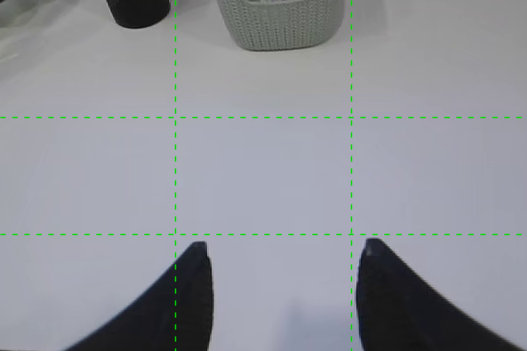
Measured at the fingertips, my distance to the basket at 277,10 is 41 centimeters.
